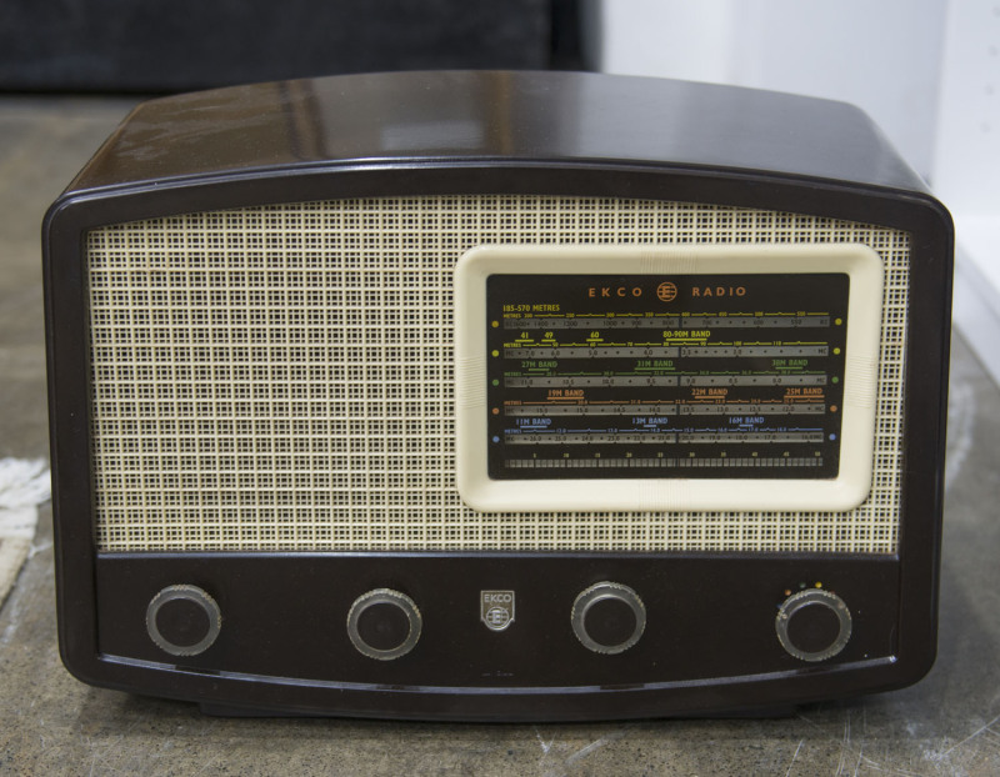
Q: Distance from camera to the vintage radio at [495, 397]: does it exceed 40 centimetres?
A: Yes
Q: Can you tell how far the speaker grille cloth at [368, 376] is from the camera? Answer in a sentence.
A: The image puts the speaker grille cloth at [368, 376] at a depth of 96.8 centimetres.
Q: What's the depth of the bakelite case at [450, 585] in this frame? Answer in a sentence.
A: The distance between the lens and the bakelite case at [450, 585] is 99.0 centimetres.
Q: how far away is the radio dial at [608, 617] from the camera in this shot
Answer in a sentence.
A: The scene depth at the radio dial at [608, 617] is 98.3 centimetres.
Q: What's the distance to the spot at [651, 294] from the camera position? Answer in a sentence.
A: Relative to the camera, the spot at [651, 294] sits at a depth of 95.8 centimetres.
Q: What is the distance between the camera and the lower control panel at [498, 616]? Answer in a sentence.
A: From the viewpoint of this photo, the lower control panel at [498, 616] is 99.4 centimetres away.
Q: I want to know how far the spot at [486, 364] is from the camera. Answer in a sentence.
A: From the lens, the spot at [486, 364] is about 96.4 centimetres away.
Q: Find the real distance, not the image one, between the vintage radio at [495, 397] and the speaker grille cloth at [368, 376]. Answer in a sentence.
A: The distance separating the vintage radio at [495, 397] and the speaker grille cloth at [368, 376] is roughly 6.5 centimetres.
